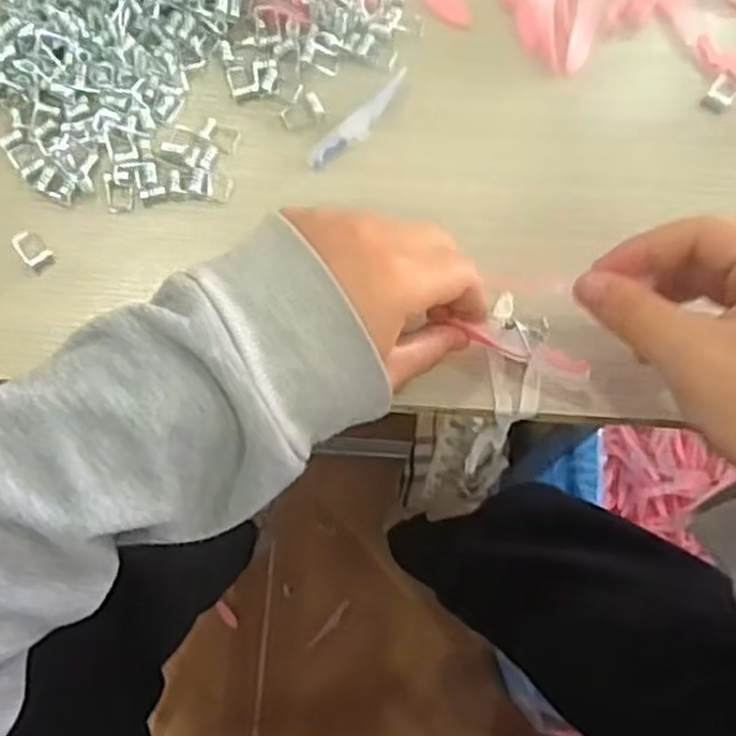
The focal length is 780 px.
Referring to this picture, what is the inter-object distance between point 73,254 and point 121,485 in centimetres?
17.2

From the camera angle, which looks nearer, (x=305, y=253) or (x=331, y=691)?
(x=305, y=253)

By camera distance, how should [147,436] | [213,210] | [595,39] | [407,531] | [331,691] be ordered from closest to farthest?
[147,436], [213,210], [595,39], [407,531], [331,691]

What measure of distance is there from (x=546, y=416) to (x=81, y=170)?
0.930 feet

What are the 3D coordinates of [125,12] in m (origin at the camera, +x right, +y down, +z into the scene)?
(-0.142, -0.207, 0.450)

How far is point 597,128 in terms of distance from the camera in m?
0.46

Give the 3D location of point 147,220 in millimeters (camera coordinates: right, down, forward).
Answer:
(-121, -80, 422)

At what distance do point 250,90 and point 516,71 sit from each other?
0.16 meters

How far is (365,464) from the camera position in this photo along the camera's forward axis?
1.13 m

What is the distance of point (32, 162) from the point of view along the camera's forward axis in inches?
16.84

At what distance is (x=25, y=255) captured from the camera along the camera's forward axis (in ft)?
1.35

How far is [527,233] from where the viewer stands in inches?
17.23

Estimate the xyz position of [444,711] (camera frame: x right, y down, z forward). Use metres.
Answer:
(0.100, 0.466, 1.065)

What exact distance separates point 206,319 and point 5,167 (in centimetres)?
21.5

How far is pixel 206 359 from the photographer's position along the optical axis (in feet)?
0.97

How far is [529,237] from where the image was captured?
437 mm

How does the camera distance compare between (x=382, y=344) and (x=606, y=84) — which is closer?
(x=382, y=344)

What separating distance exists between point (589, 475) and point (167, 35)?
53.1cm

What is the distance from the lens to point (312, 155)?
1.421 ft

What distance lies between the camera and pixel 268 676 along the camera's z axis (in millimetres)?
1063

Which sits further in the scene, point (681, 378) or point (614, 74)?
point (614, 74)

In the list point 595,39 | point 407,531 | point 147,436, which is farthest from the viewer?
point 407,531

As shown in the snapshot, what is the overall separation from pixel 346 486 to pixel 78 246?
76.3 centimetres
